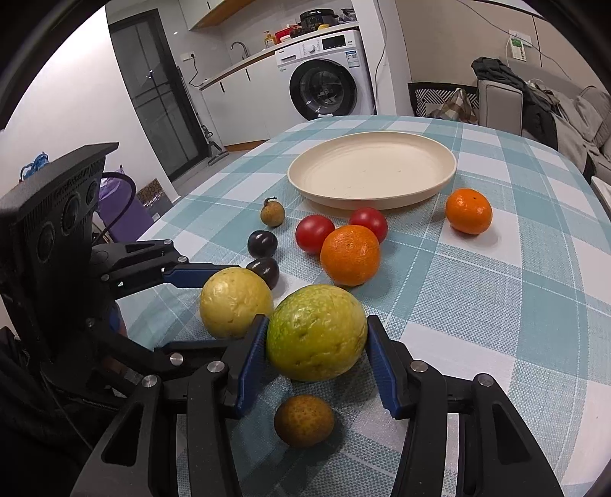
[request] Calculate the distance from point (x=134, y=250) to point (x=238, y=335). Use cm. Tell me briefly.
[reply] 12cm
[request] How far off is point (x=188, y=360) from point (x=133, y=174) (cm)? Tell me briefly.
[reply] Around 168cm, point to point.
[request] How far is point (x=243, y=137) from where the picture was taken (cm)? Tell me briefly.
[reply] 199cm, roughly.
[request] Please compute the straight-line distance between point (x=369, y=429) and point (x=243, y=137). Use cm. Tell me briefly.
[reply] Roughly 244cm.
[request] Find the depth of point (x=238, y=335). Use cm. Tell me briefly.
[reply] About 12cm from the camera.
